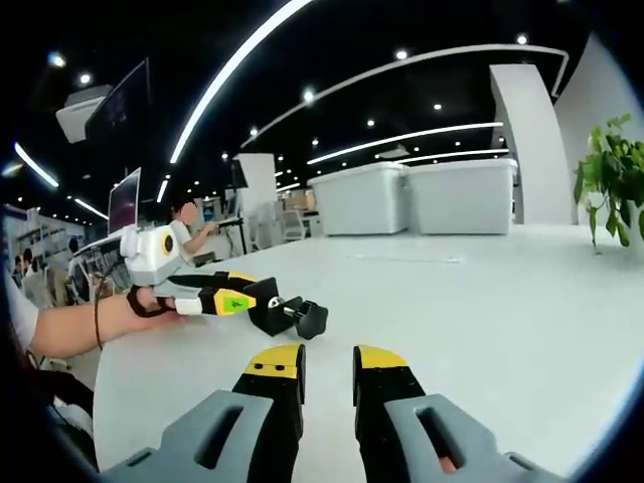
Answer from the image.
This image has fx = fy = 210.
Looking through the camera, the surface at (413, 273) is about 14 inches away.
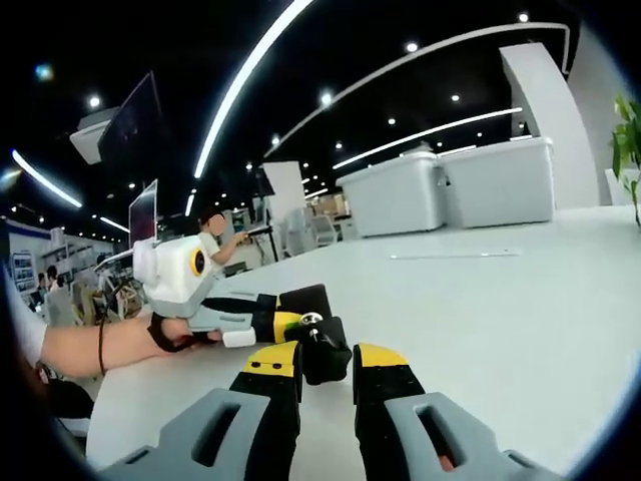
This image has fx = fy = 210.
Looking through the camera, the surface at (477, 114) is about 136 inches away.
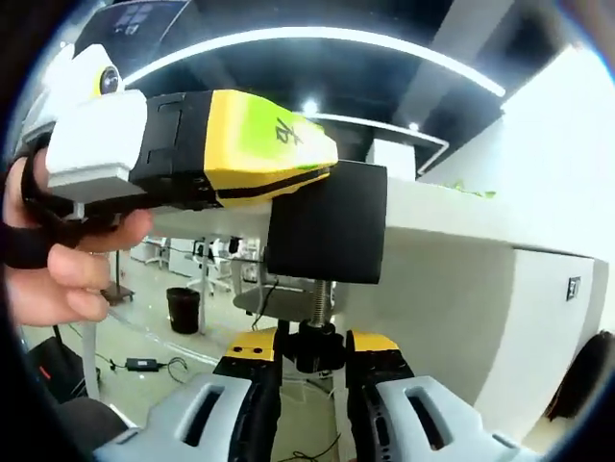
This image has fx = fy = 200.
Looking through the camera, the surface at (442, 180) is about 126 inches away.
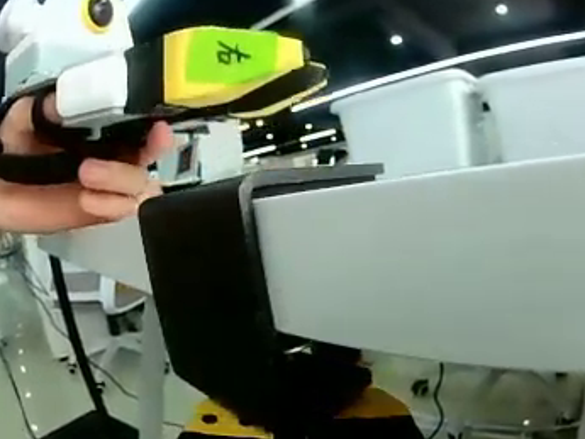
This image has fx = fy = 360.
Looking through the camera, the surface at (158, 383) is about 28 inches away.
